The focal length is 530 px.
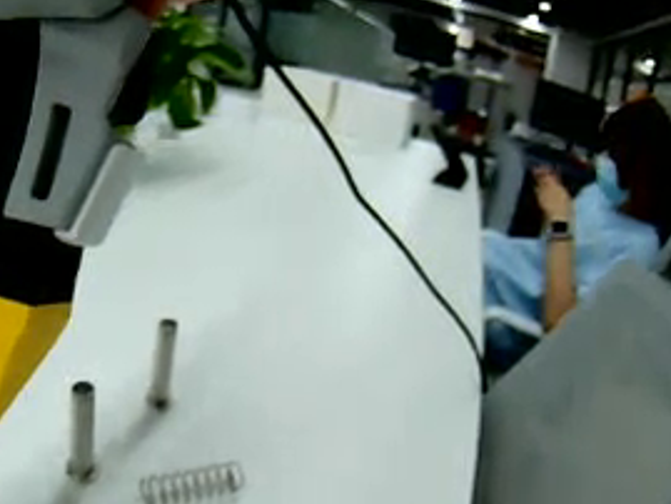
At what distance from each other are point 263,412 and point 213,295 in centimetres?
15.6

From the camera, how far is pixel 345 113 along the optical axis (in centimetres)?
158.2

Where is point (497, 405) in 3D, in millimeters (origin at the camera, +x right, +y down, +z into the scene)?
(135, 116, 398)

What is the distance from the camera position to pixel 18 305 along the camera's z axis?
0.124 metres

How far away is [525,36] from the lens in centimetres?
590.0

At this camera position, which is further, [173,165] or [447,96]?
[447,96]

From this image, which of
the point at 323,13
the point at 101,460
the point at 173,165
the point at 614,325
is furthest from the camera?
the point at 323,13

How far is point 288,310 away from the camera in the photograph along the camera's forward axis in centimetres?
46.6

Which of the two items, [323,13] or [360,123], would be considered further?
[323,13]

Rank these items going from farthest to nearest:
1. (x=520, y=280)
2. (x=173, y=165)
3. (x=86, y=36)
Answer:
(x=520, y=280) → (x=173, y=165) → (x=86, y=36)

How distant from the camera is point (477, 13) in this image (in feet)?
19.522

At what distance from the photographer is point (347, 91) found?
158.6 cm

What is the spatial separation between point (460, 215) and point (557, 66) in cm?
585.4

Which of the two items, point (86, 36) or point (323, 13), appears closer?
point (86, 36)

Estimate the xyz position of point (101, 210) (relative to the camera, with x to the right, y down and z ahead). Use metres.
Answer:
(-0.063, -0.012, 0.133)

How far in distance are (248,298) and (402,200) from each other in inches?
21.25

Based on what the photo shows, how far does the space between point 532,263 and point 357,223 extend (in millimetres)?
605

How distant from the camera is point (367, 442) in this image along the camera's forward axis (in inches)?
13.03

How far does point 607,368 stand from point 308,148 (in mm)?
966

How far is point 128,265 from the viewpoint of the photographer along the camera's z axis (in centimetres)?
46.5

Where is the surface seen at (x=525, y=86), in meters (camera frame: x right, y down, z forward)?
(2.242, -1.827, 5.550)

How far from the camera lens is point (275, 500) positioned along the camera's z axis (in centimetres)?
26.4

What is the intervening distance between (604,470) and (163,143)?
2.987 feet
